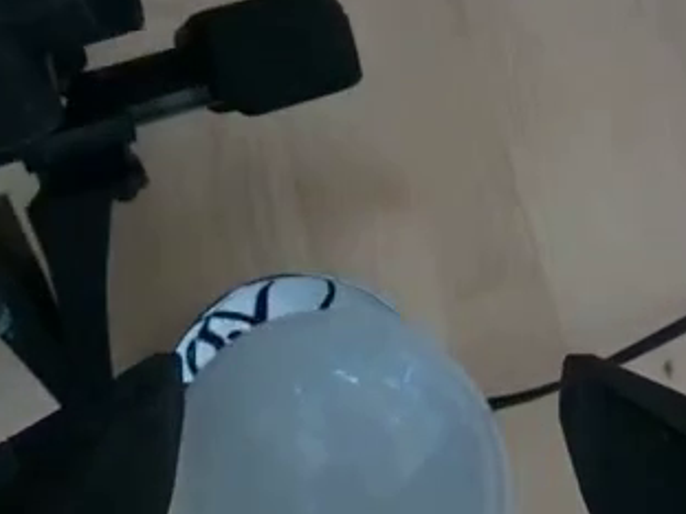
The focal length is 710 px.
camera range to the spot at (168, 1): 27.8cm.
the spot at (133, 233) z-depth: 26.0cm.
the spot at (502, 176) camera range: 28.5cm.
